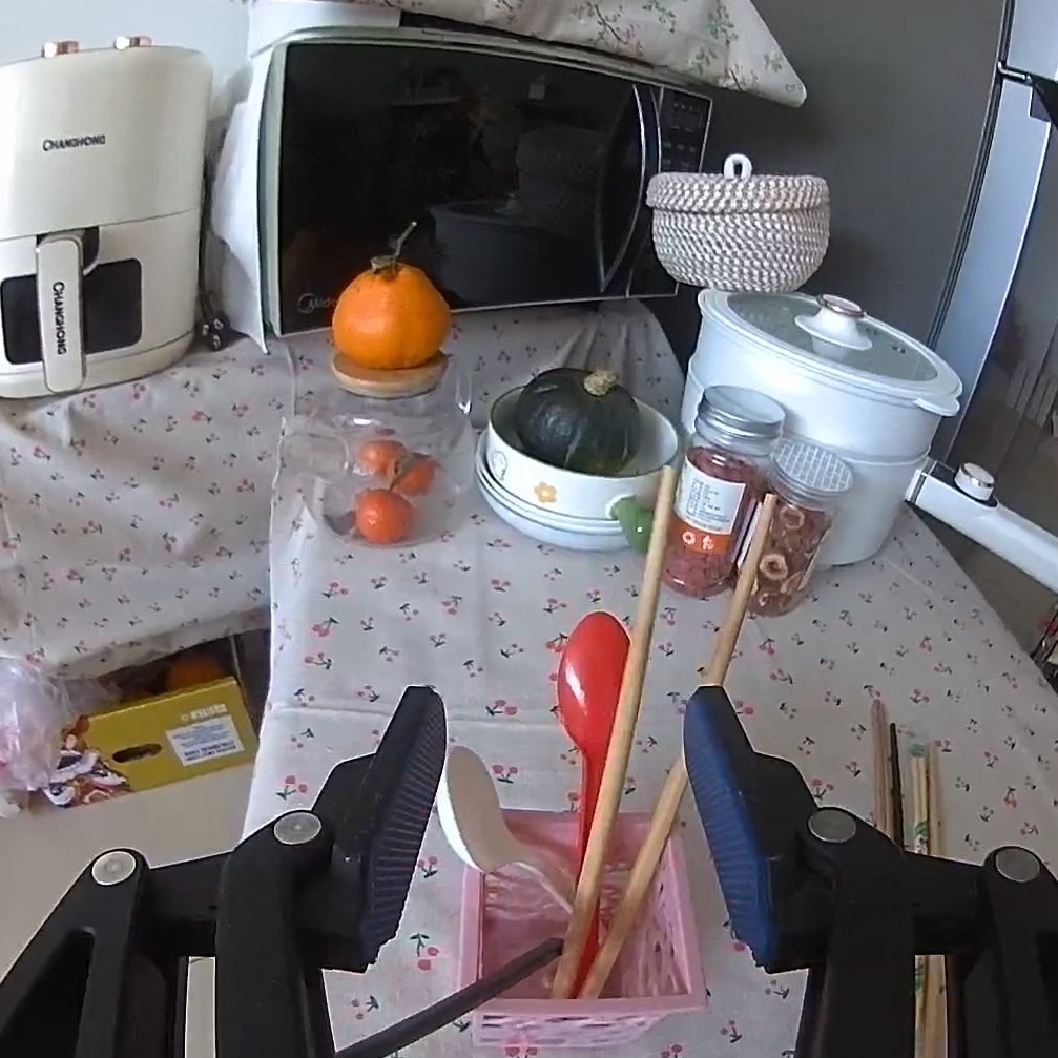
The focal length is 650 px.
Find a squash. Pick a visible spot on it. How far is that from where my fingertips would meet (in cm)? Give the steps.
Where the fingertips would meet: pixel (567, 707), depth ≈ 13.1 cm
Squash: pixel (578, 419), depth ≈ 47.3 cm
Ahead = object depth - fingertip depth = 47.3 - 13.1 = 34.2 cm
Right of the fingertips ≈ 0.8 cm
Down from the fingertips ≈ -12.3 cm
Total distance = sqrt(ahead^2 + right^2 + down^2) = sqrt(34.2^2 + 0.8^2 + (-12.3)^2) = 36.4 cm
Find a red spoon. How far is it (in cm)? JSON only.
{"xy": [596, 652], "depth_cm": 19.9}
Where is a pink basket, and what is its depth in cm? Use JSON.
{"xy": [502, 913], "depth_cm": 25.7}
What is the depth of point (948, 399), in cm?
41.6
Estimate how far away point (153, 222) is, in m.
0.400
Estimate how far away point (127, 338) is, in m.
0.428
